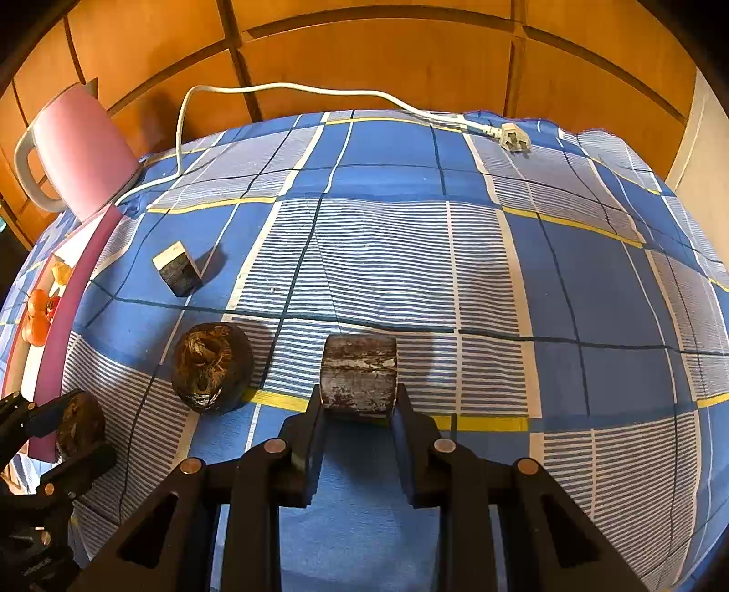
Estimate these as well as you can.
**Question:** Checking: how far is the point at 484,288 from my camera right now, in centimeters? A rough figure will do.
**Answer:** 15 centimeters

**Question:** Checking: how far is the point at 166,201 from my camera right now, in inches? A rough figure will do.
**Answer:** 9 inches

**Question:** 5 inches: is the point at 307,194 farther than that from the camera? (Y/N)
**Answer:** Y

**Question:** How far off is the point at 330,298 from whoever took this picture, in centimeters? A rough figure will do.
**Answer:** 16 centimeters

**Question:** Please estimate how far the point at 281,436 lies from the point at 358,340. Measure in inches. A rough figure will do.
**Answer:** 2 inches

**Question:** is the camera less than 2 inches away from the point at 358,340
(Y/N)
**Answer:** N

